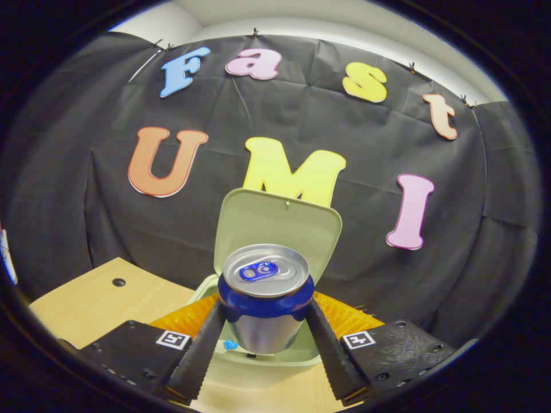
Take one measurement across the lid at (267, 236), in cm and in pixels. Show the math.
Real size ≈ 19.3 cm
Opposite edges: (217, 229), (334, 246)
Size in the image = √((334 − 217)² + (246 − 229)²) = 118 px
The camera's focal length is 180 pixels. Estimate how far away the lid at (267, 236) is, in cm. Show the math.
Distance from the camera = focal length × real size ÷ size in the image = 180 × 19.3 ÷ 118 = 29.4 cm
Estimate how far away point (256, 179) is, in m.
0.588
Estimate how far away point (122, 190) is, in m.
0.551
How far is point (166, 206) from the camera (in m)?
0.585
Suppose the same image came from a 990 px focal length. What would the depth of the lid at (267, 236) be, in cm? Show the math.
Distance from the camera = focal length × real size ÷ size in the image = 990 × 19.3 ÷ 118 = 161.9 cm
